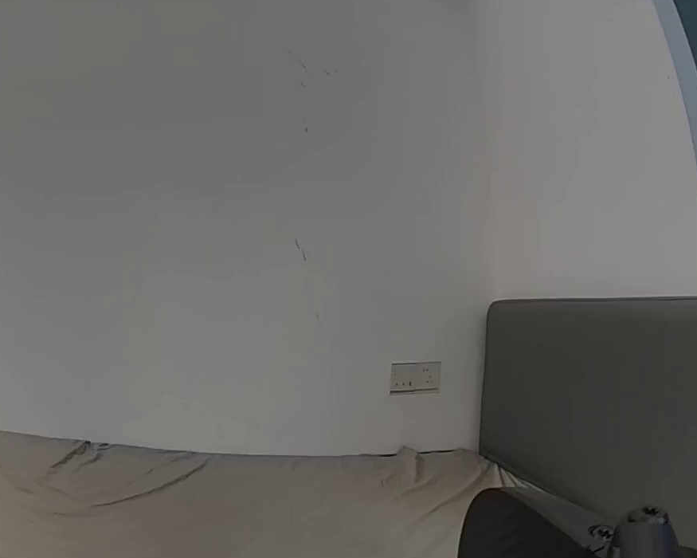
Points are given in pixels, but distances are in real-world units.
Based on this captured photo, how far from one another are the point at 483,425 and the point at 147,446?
1098mm

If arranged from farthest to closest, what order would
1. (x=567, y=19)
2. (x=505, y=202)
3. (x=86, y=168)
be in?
(x=505, y=202), (x=86, y=168), (x=567, y=19)

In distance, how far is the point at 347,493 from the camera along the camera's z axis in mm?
1109

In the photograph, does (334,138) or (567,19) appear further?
(334,138)

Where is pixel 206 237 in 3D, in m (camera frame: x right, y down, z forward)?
(-0.424, -0.125, 1.316)

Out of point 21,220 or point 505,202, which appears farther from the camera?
point 505,202

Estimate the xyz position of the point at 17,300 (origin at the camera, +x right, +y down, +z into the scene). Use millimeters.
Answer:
(-1019, 75, 1147)

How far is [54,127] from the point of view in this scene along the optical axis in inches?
47.10

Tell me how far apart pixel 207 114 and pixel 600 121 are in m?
1.149

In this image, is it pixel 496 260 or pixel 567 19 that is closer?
pixel 567 19

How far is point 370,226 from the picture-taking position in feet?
4.757

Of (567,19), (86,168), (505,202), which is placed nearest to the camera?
(567,19)

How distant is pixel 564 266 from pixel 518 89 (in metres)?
0.587

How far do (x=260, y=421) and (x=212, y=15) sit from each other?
137.0 centimetres

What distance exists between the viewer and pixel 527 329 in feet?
4.196

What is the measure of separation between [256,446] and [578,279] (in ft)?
3.462

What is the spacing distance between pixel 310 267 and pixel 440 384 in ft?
1.928

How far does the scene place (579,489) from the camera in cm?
97.5

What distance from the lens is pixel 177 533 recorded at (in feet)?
2.581

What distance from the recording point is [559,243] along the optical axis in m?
1.241

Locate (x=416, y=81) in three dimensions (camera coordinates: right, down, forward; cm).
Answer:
(27.0, -68.4, 152.2)

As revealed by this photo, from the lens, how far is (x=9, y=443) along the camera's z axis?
1035mm

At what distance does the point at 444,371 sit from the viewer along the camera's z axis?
1501mm
